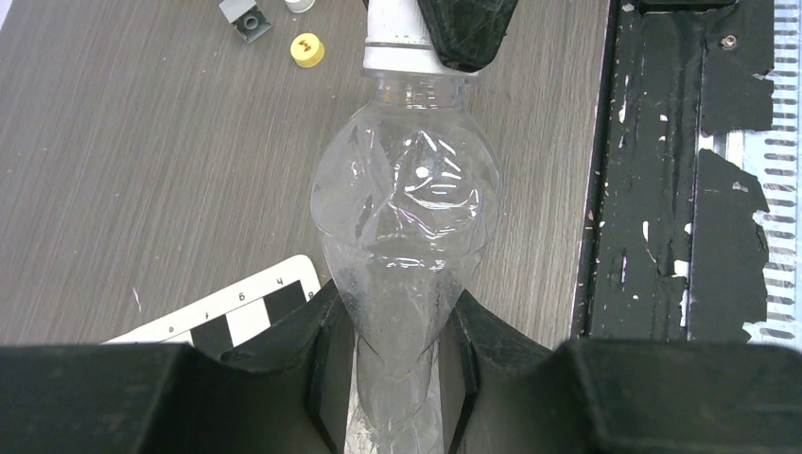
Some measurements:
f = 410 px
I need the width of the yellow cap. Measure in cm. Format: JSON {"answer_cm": 3.0}
